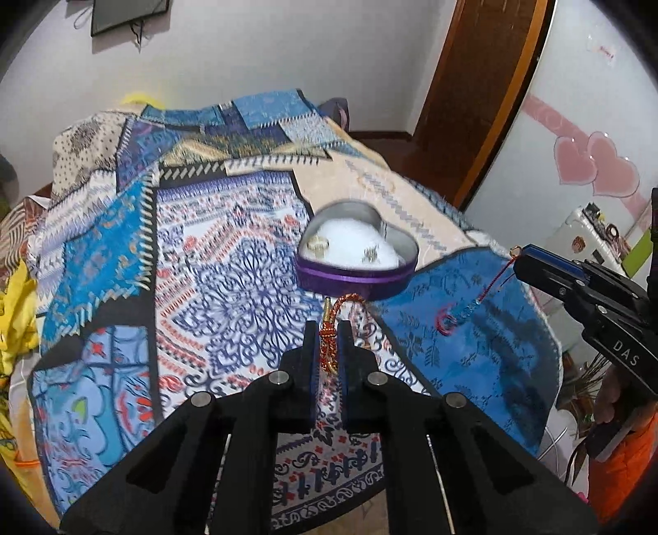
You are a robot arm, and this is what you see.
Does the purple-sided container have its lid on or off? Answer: Lid off
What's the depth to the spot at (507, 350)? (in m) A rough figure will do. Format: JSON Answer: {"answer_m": 0.17}
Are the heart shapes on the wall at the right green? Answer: No
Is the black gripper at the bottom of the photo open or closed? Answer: Nearly closed, with a small gap
